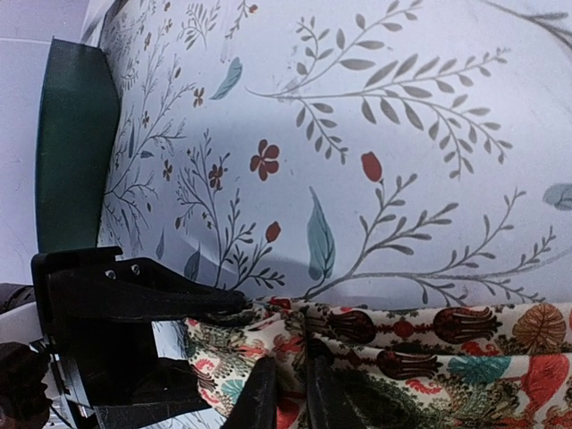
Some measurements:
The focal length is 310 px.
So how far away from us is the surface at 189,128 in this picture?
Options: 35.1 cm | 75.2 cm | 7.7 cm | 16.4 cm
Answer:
16.4 cm
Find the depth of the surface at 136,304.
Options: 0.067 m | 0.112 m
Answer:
0.112 m
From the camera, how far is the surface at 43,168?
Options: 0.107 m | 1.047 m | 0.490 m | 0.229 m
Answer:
0.229 m
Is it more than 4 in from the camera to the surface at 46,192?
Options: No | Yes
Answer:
Yes
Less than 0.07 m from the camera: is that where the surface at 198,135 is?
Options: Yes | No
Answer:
No
